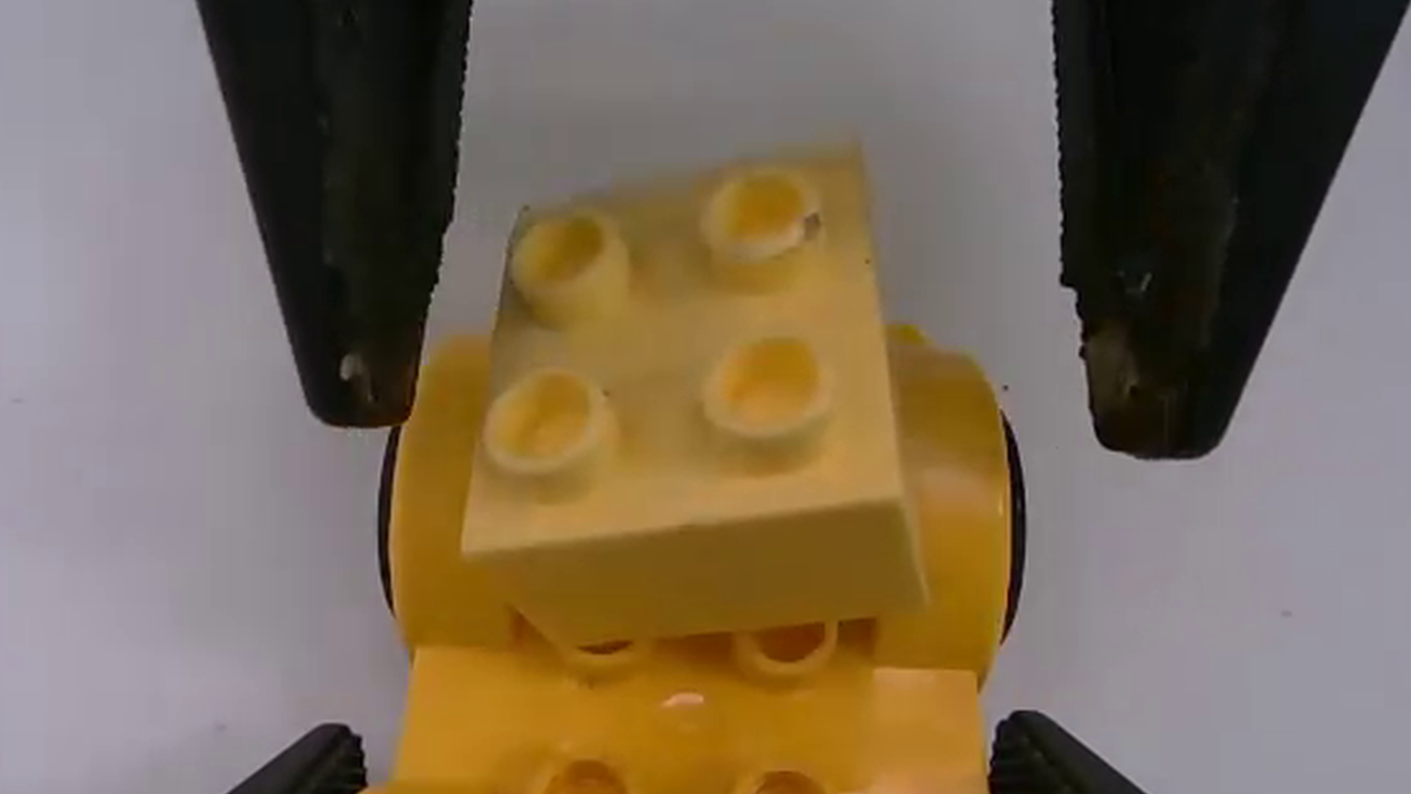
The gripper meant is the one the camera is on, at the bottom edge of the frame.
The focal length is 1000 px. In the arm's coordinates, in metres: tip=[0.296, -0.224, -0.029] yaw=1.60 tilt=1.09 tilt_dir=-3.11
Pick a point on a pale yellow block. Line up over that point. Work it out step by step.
Pale yellow block: at (694, 381)
Where the gripper would land: (679, 775)
Offset right in the image ≈ 0.002 m
Offset up in the image ≈ 0.020 m
Image right, in the arm's axes = (cos(yaw), sin(yaw)) = (cos(1.60), sin(1.60)) = (-0.029, 1.000)
Image up, in the arm's axes = (-sin(yaw), cos(yaw)) = (-1.000, -0.029)
Move = offset right × image right + offset up × image up = 0.002 × (-0.029, 1.000) + 0.020 × (-1.000, -0.029) = (-0.020, 0.001) m
Goal = tip + move = (0.296, -0.224) + (-0.020, 0.001) = (0.276, -0.223) m
Length of the move = √((-0.020)² + 0.001²) = 0.02002 m
Already lined up (within 0.02 m)? 0.02002 ≥ 0.02, so no
